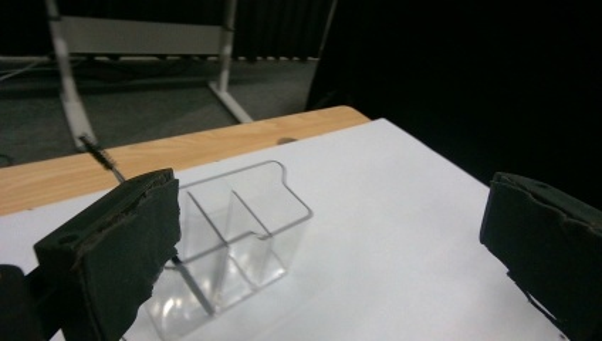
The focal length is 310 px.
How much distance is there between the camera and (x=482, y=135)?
1.06m

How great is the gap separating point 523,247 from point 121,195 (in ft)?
0.32

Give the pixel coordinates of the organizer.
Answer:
[242,228]

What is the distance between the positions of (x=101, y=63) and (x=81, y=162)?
5.982 feet

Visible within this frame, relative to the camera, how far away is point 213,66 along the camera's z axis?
7.170 feet

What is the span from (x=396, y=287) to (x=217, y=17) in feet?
6.67

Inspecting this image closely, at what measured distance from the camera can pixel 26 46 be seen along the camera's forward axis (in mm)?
1593

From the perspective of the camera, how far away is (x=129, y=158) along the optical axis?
16.06 inches

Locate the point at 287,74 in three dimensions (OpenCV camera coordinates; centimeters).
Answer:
(-10.7, -75.5, 241.6)

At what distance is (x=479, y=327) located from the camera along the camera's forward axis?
31.9cm

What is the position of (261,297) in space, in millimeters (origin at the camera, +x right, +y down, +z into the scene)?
(-36, 117, 284)

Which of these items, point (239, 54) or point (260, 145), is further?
point (239, 54)

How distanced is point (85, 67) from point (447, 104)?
6.242 ft

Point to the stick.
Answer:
(100, 151)

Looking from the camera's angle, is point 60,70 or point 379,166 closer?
point 379,166

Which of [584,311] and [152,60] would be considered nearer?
[584,311]

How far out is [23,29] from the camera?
1546mm

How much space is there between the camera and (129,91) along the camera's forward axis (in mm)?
1665

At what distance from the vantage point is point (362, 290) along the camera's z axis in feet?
1.05
